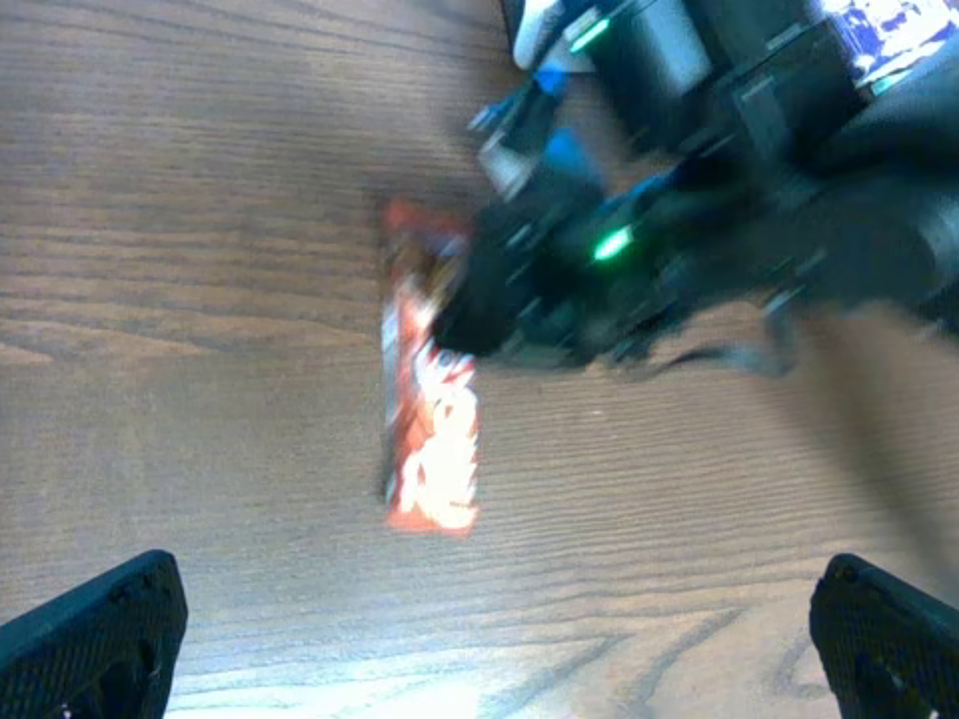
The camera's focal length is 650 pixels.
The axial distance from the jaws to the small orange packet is 9.8 inches.
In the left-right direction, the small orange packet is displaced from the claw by 1.4 inches to the left.
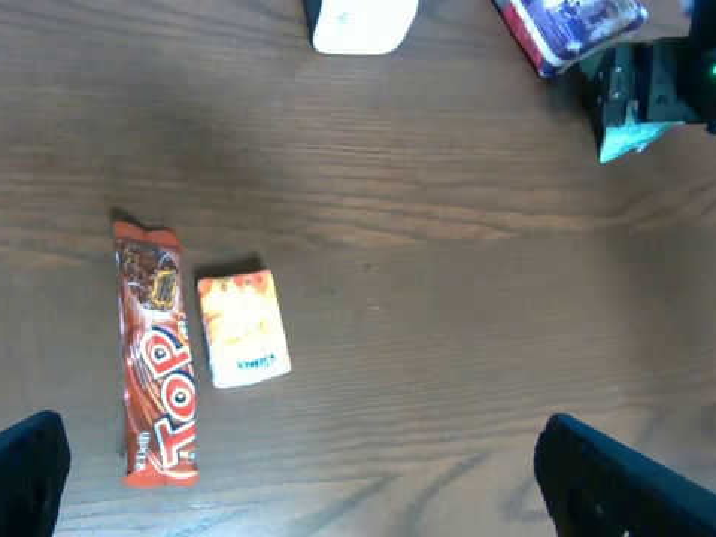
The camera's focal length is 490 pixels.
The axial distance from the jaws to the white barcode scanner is 15.8 inches.
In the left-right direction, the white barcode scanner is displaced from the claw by 2.0 inches to the right.
